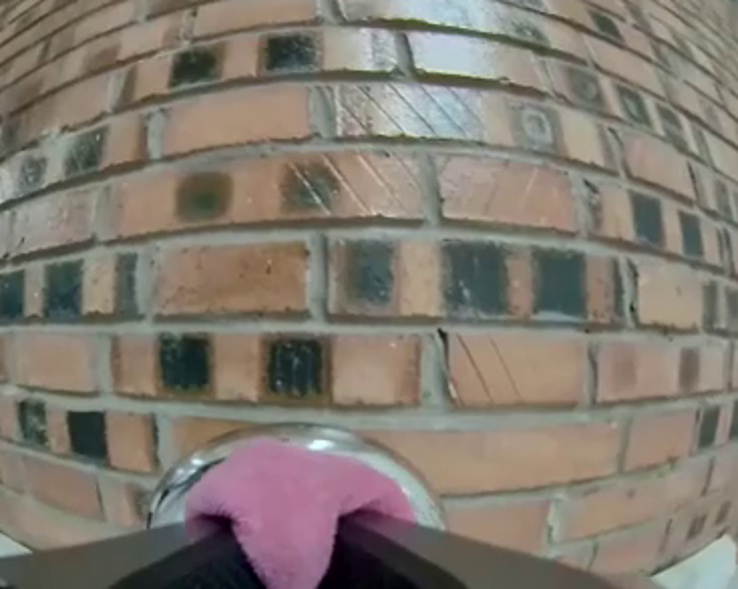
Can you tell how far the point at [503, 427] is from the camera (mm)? 198 millimetres.
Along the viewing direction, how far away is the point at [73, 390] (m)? 0.161 metres.
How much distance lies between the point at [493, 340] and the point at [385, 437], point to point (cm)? 9.7 centimetres.
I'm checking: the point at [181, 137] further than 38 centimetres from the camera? No.
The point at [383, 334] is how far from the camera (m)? 0.194 metres.
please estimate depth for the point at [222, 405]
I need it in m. 0.176 metres.
